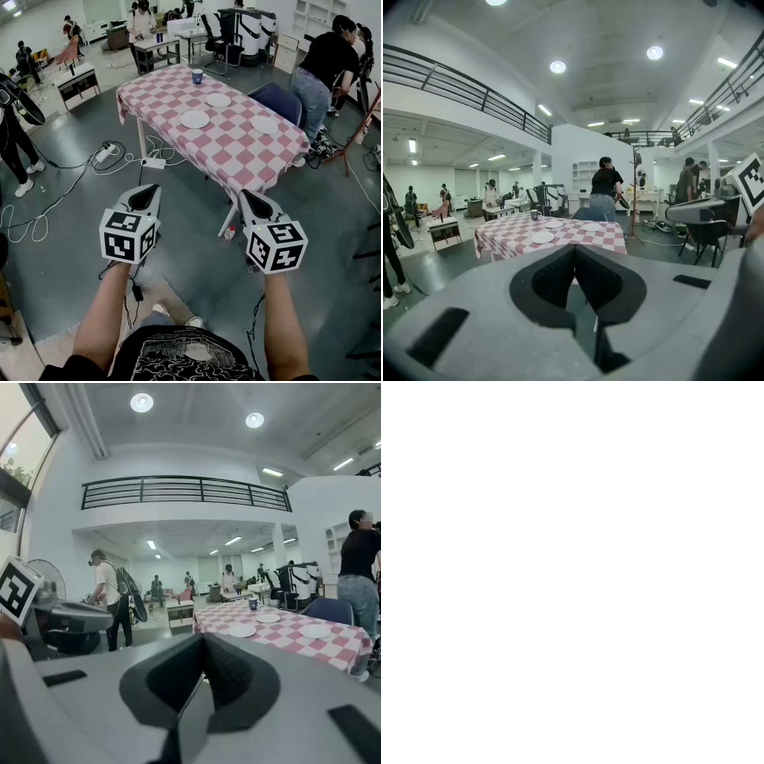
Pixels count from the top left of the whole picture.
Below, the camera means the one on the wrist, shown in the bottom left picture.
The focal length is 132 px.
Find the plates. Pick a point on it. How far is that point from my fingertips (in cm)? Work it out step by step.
Where the fingertips would meet: pixel (195, 629), depth ~ 10.7 cm
Plates: pixel (242, 631), depth ~ 68.3 cm
Ahead = object depth - fingertip depth = 68.3 - 10.7 = 57.6 cm
Right of the fingertips ~ 22.3 cm
Down from the fingertips ~ 30.3 cm
Straight-line distance = sqrt(ahead**2 + right**2 + down**2) = sqrt(57.6**2 + 22.3**2 + 30.3**2) = 68.8 cm
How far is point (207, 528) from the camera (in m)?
4.358
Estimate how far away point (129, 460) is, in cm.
276.5
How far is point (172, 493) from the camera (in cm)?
297.1
